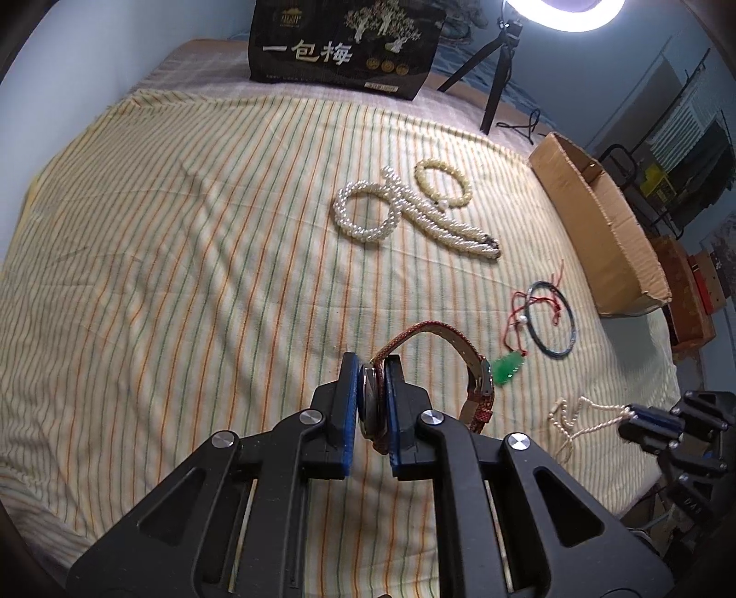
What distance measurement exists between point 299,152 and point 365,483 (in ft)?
0.80

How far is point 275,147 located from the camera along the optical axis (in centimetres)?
21.2

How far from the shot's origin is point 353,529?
112 millimetres

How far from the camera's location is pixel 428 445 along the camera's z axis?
72 millimetres

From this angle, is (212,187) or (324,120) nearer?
(212,187)

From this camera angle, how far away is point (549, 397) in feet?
0.58

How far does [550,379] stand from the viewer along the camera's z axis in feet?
0.60

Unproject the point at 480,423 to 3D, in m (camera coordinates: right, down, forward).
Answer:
(0.047, 0.055, 0.102)

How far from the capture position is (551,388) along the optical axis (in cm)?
17.9

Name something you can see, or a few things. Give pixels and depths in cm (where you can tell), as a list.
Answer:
- yellow striped sheet [192,257]: 15.1 cm
- small tripod [498,77]: 30.0 cm
- black gift box [345,46]
- ring light [568,16]
- open cardboard box [597,230]: 22.9 cm

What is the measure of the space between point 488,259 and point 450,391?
11.4cm

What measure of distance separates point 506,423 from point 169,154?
33.5 centimetres

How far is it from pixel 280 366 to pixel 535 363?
18.1 cm

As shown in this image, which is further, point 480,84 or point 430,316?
point 480,84

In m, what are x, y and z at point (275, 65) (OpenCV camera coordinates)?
(-0.115, -0.280, 0.255)

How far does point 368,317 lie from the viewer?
0.17 meters

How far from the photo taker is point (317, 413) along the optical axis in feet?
0.27

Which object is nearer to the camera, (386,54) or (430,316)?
(430,316)
